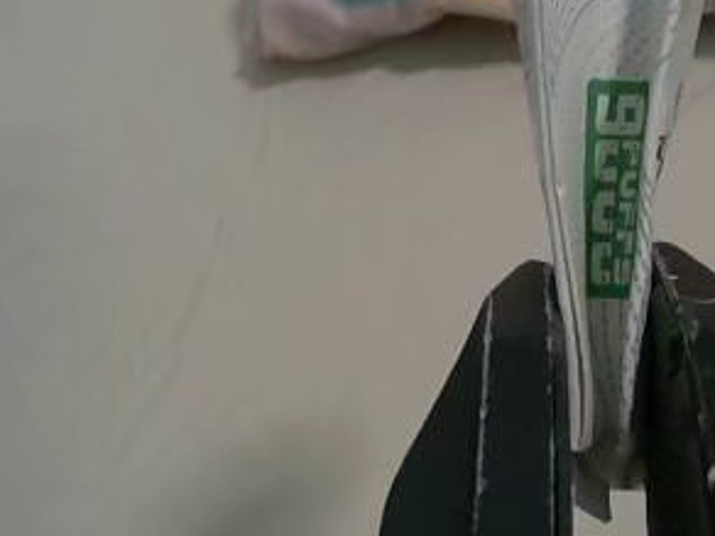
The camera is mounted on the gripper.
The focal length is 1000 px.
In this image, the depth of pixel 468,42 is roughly 534 mm.
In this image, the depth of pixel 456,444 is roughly 77 mm.
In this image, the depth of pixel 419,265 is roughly 480 mm.
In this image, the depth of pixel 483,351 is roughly 83 mm.
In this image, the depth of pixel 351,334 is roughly 473 mm.
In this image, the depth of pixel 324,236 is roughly 503 mm.
